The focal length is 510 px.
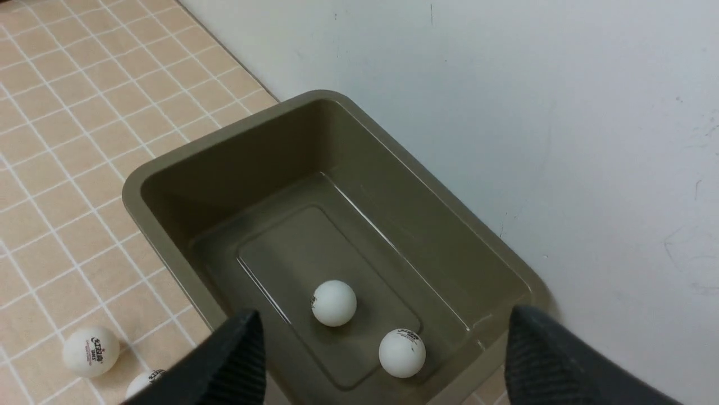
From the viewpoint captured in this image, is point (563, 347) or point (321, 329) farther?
point (321, 329)

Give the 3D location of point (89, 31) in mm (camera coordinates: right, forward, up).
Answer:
(-355, 647, 227)

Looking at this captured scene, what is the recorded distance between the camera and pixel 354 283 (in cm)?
49.5

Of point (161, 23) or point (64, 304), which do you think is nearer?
point (64, 304)

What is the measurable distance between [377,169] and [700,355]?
11.84 inches

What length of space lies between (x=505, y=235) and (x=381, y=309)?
0.445 ft

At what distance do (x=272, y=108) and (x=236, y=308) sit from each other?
0.193 m

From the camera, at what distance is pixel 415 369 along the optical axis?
431 millimetres

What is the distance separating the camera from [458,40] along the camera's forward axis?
379 mm

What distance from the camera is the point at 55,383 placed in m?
0.396

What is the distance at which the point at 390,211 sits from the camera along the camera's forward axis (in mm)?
512

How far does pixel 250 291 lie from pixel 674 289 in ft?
1.113

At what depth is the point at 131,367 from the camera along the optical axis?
413 millimetres

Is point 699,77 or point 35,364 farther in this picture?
point 35,364

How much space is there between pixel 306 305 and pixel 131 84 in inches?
13.82

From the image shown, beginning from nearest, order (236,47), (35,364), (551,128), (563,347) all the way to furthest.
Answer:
(563,347) < (551,128) < (35,364) < (236,47)

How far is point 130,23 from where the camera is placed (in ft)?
2.201

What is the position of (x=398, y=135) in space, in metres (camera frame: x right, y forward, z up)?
(0.027, 0.489, 0.073)

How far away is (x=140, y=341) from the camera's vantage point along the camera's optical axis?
42.7cm

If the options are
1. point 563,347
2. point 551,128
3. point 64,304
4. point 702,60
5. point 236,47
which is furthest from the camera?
point 236,47

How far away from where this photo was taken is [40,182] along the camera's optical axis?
50.3 cm

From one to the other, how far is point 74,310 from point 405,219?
30.1cm

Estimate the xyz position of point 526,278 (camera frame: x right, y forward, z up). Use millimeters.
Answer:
(128, 418, -54)
